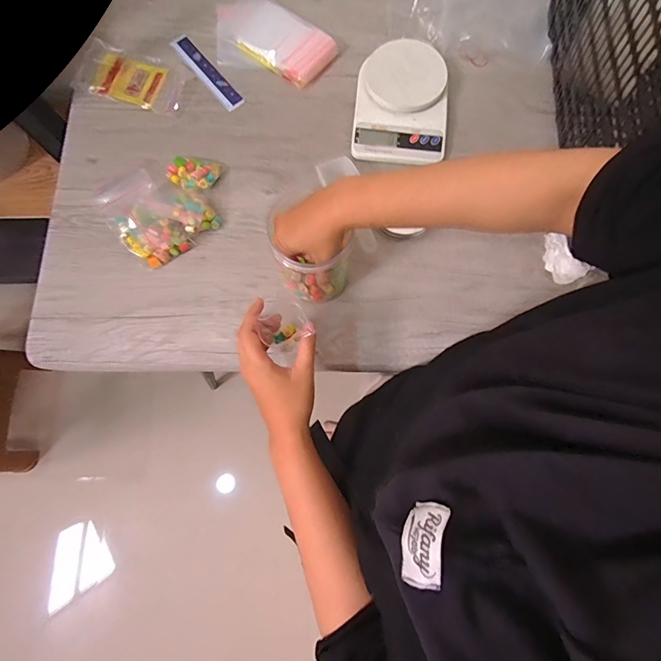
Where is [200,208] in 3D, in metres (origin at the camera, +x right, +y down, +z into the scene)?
(-0.173, -0.161, 0.497)

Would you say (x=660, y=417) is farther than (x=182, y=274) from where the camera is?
No

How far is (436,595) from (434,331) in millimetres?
349

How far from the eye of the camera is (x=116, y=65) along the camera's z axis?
56.7cm

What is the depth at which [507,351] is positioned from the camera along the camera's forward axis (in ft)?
0.81

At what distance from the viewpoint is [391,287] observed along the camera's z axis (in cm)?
49.8

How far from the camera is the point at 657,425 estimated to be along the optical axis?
0.490ft

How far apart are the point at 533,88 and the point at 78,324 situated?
0.74 metres

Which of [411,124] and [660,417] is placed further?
[411,124]

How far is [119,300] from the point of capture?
48.2cm

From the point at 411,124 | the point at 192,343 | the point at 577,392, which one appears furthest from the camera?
the point at 411,124

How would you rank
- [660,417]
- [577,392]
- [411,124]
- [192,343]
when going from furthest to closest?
[411,124] → [192,343] → [577,392] → [660,417]

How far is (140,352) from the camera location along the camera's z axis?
47.0cm

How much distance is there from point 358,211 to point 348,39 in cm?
44.1

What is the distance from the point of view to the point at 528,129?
0.57 meters

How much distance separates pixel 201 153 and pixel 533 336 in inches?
19.91

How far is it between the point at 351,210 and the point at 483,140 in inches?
14.18

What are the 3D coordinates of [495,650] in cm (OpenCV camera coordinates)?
(6.5, 12.6, 14.7)

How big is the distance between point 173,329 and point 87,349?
112 mm

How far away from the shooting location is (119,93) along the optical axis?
0.56 metres

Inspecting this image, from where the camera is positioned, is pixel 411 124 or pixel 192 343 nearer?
pixel 192 343

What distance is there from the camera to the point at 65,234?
1.669ft

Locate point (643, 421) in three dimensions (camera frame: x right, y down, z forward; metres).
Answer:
(0.129, 0.038, 0.154)
